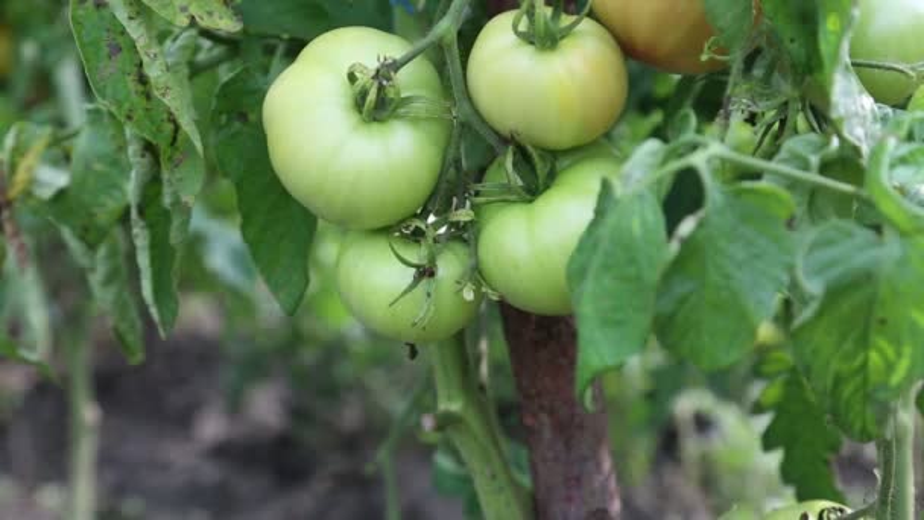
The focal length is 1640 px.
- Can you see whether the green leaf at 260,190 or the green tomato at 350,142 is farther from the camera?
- The green leaf
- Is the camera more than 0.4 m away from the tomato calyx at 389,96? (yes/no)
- Yes
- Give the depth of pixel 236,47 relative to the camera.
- Approx. 79.9 cm
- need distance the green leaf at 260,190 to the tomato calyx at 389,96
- Approx. 12.1 cm
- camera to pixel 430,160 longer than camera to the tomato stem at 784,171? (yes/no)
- Yes
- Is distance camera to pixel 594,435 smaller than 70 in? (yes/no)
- Yes
